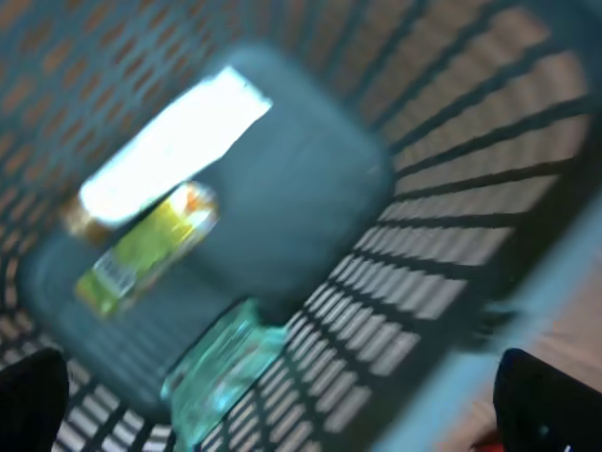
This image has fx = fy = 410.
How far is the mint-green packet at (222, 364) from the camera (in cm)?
37.2
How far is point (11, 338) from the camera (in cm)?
34.2
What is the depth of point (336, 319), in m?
0.302
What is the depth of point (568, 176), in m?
0.196
